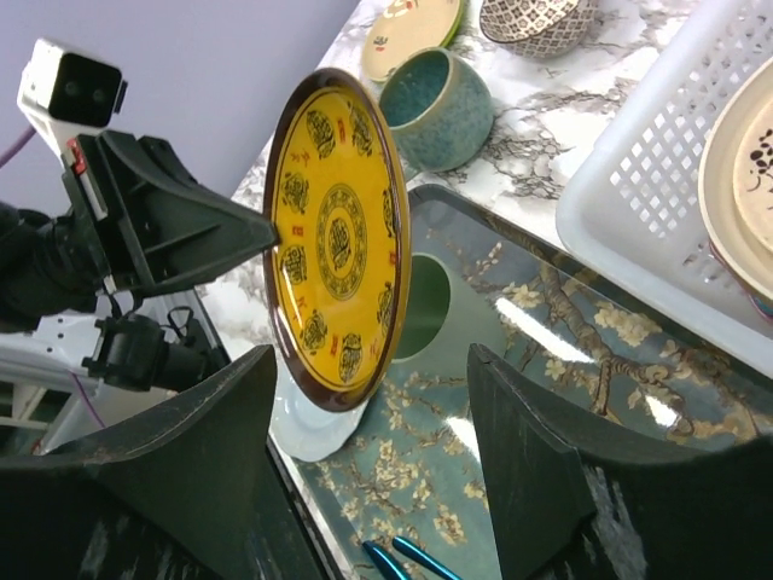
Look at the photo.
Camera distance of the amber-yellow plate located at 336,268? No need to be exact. 23 cm.
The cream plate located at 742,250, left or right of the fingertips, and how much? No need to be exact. It comes to 20 cm to the right.
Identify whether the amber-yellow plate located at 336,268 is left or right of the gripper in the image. Left, that's it.
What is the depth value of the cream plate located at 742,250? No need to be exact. It's 25 cm away.
